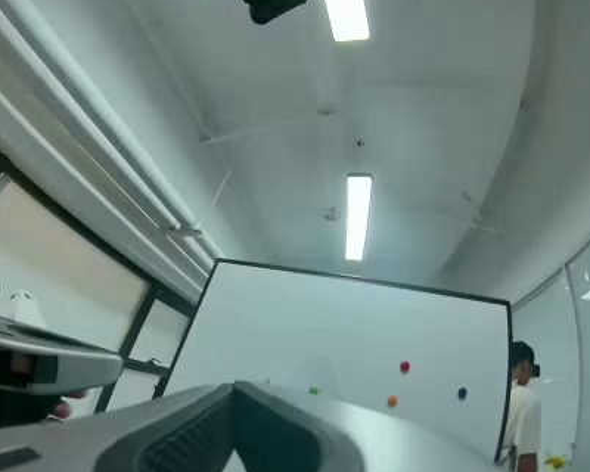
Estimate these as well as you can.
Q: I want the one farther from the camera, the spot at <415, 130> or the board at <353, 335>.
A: spot at <415, 130>
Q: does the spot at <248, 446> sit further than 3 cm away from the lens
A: Yep.
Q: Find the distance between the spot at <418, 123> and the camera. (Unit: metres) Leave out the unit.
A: 2.025
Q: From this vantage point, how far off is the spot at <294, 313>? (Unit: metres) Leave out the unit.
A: 0.782
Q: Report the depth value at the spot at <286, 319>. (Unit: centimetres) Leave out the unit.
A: 77.1
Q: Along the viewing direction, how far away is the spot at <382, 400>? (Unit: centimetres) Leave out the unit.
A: 59.0
